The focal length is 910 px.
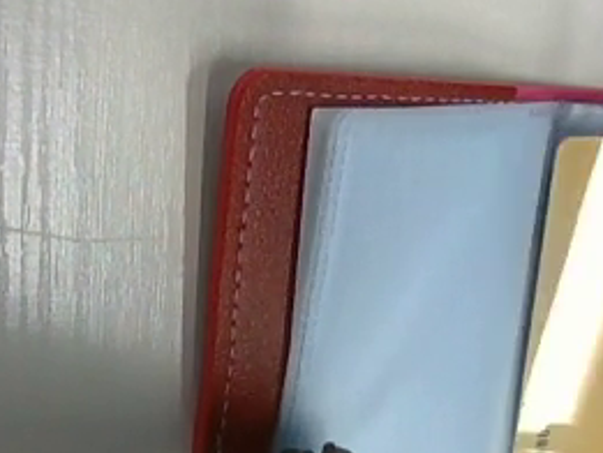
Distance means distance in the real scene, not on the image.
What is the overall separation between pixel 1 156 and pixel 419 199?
6.7 cm

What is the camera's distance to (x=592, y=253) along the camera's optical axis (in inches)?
6.85

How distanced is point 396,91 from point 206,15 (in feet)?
0.111

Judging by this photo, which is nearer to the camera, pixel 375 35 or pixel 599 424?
pixel 375 35

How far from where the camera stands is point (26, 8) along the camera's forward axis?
0.108 meters

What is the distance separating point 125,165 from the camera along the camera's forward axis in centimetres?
12.0

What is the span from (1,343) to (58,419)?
0.046ft

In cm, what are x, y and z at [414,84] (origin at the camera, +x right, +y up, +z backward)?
(1.8, 2.2, -14.5)

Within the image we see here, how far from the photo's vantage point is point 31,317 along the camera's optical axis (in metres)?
0.115

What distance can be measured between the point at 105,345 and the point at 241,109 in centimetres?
3.7

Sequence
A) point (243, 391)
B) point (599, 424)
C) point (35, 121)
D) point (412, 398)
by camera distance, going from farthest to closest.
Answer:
point (599, 424), point (412, 398), point (243, 391), point (35, 121)

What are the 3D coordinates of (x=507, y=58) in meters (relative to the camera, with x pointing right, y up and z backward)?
(0.037, 0.029, -0.166)

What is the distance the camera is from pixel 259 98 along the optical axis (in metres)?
0.129

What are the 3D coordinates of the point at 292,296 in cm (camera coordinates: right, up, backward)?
(-0.1, -1.1, -13.8)

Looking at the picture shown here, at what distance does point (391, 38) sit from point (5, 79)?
6.3cm

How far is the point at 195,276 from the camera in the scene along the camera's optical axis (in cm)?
13.0

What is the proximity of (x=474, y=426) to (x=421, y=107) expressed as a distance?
6.1 cm

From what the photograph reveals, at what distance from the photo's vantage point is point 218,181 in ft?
0.425

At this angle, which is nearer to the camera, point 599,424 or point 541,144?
point 541,144

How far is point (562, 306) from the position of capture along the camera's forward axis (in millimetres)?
174

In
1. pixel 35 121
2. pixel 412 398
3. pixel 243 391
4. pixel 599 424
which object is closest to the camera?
pixel 35 121

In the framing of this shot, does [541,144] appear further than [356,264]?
Yes

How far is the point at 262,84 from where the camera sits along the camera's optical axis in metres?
0.129
